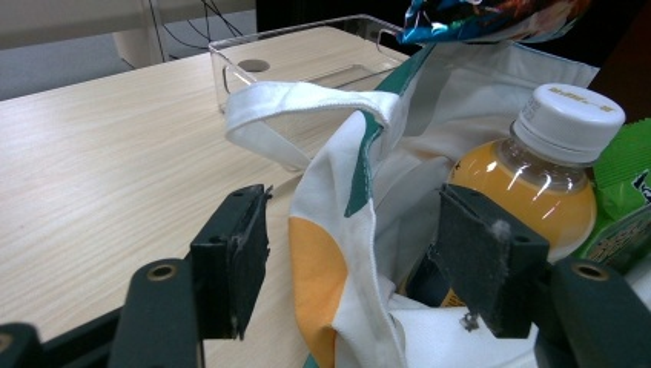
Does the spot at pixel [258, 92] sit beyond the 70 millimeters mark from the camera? yes
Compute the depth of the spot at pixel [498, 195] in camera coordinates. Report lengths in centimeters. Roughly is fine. about 13 centimeters
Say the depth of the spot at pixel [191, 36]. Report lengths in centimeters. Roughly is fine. about 199 centimeters
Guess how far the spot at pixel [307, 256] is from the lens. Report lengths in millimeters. about 194 millimeters
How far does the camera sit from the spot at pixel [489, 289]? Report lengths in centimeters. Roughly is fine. about 8 centimeters
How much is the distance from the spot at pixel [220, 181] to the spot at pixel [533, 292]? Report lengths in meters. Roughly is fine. about 0.29 meters
